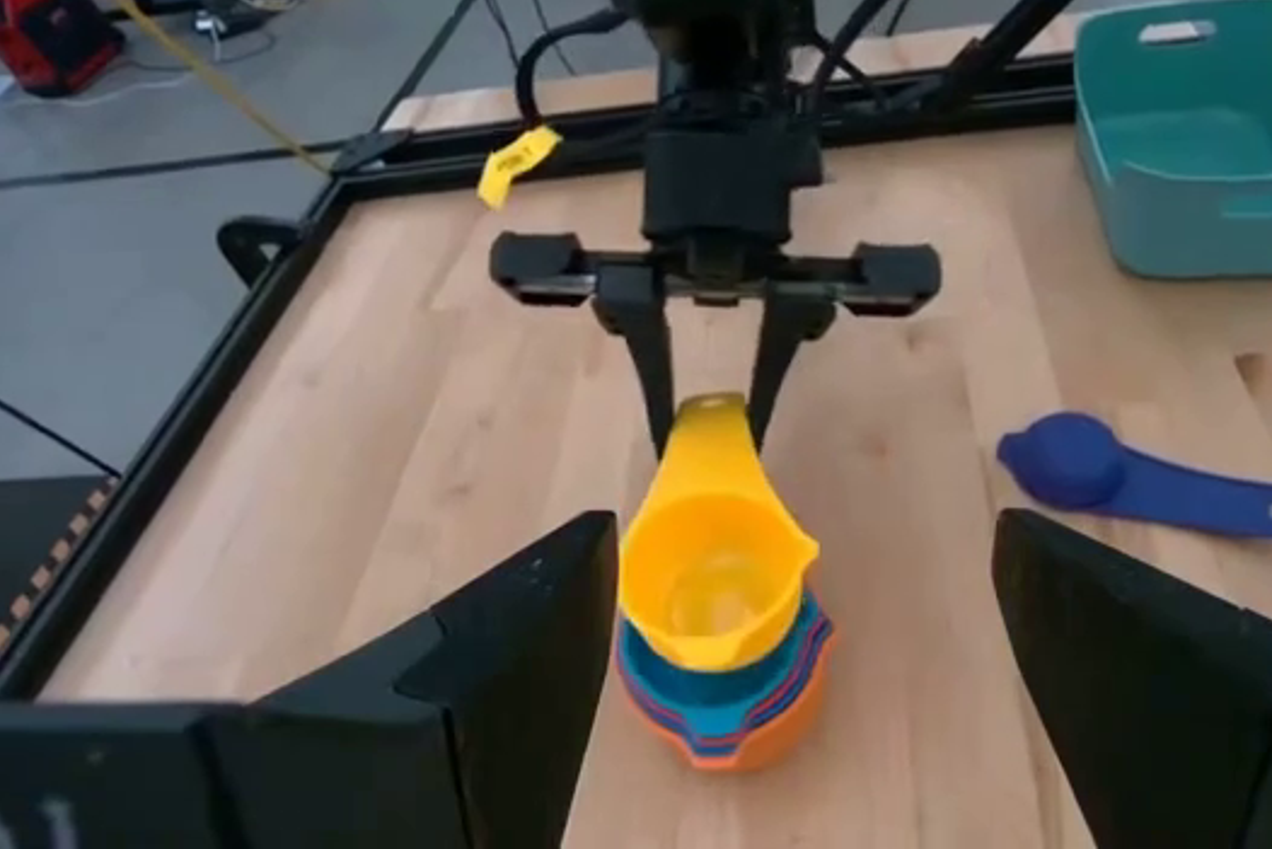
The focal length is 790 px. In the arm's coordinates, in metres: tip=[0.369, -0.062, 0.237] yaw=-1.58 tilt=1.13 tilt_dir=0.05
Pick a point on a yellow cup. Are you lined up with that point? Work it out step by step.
Yellow cup: at (714, 559)
Where the gripper would land, going straight down: below the image
Error right in the image ≈ -0.036 m
Error up in the image ≈ 0.101 m
Image right, in the arm's axes = (cos(yaw), sin(yaw)) = (cos(-1.58), sin(-1.58)) = (-0.009, -1.000)
Image up, in the arm's axes = (-sin(yaw), cos(yaw)) = (1.000, -0.009)
Move = error right · image right + error up · image up = -0.036 · (-0.009, -1.000) + 0.101 · (1.000, -0.009) = (0.101, 0.035) m
Goal = tip + move = (0.369, -0.062) + (0.101, 0.035) = (0.470, -0.027) m
Length of the move = √(0.101² + 0.035²) = 0.107 m
Lined up (within 0.02 m)? 0.107 ≥ 0.02, so no
